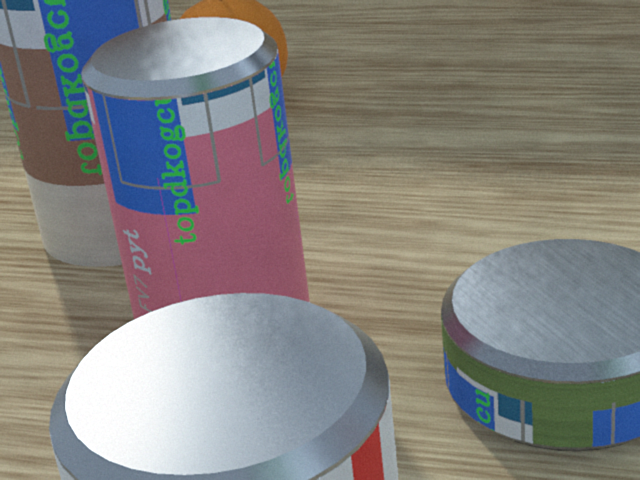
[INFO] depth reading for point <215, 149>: 14.8 inches
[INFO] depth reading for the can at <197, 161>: 14.8 inches
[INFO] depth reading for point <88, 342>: 18.3 inches
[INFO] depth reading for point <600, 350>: 14.4 inches
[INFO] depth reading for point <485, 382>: 14.9 inches
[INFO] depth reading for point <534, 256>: 16.5 inches
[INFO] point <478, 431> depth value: 15.5 inches
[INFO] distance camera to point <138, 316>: 16.7 inches
